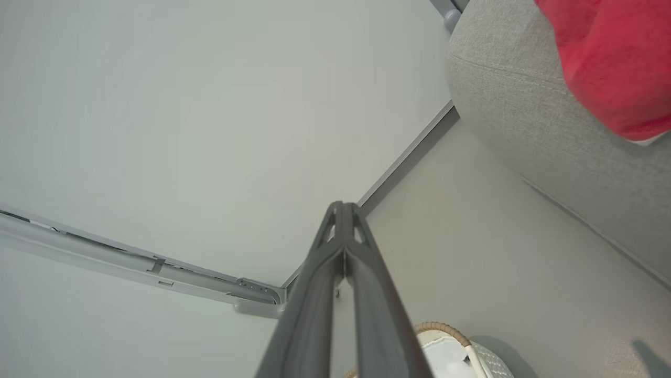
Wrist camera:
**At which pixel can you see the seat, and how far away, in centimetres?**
[540, 121], 21.6 cm

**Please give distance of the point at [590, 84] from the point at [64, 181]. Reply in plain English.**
Estimated: 90.7 cm.

